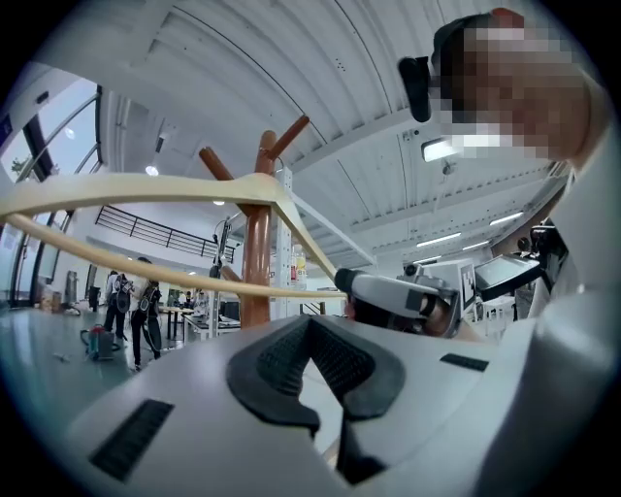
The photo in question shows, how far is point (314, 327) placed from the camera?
101 millimetres

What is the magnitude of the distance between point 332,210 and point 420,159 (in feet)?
5.296

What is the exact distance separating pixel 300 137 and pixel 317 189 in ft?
2.861

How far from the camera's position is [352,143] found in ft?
3.931

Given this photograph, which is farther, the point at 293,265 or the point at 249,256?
the point at 293,265

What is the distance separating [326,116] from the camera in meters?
1.077

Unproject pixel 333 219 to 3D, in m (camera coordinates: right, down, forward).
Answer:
(0.461, -0.569, 2.955)

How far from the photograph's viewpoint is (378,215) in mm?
2884

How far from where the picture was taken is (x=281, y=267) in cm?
46.8

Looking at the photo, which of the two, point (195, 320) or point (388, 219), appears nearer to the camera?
point (195, 320)

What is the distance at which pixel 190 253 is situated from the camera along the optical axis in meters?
3.831

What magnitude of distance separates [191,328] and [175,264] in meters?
2.569

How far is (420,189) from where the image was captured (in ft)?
6.818

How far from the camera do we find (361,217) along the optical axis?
2.954 meters

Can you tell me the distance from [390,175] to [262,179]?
88.70 inches

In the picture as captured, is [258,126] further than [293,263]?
Yes

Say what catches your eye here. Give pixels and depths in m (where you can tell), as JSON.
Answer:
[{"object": "rack", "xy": [256, 262], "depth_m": 0.157}, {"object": "hanger", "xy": [194, 188]}]

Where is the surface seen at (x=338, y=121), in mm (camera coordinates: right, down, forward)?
(259, -1194, 1126)
